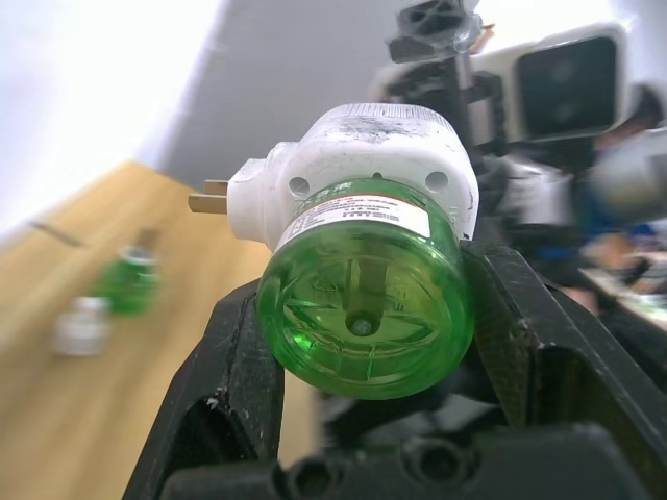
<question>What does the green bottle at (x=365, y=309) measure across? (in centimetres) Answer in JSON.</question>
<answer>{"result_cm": 4.0}</answer>
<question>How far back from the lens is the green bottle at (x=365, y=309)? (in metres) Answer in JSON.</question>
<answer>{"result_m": 0.082}</answer>
